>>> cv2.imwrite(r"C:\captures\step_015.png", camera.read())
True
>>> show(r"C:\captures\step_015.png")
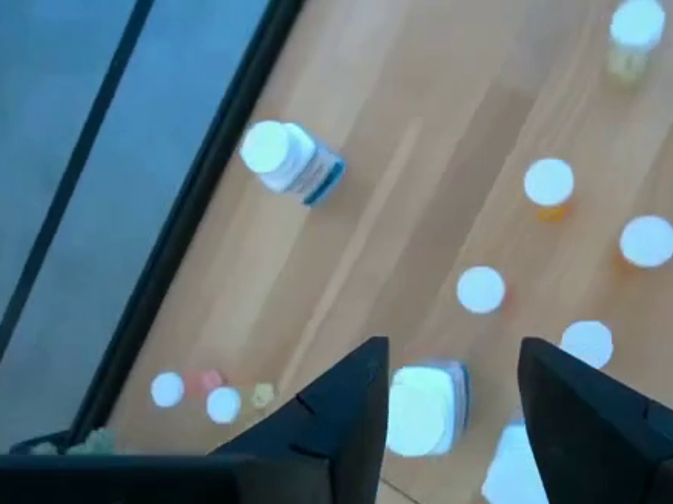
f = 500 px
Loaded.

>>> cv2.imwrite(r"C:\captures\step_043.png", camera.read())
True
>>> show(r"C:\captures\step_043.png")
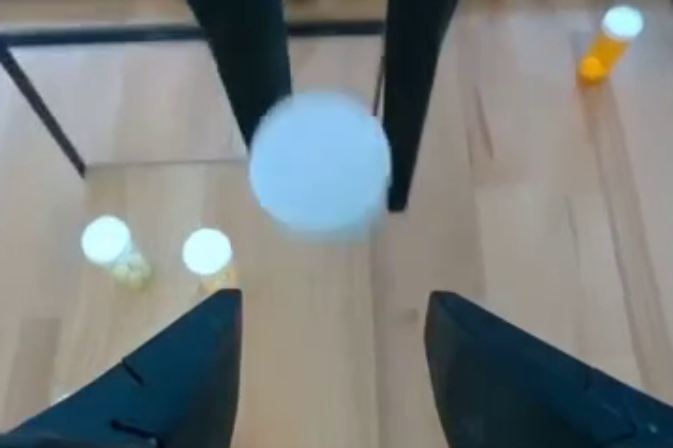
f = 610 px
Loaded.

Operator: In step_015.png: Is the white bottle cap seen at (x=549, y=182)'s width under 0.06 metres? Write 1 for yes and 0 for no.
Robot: 1
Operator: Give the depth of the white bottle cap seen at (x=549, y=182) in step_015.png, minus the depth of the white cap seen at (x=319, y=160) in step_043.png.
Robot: 0.157 metres
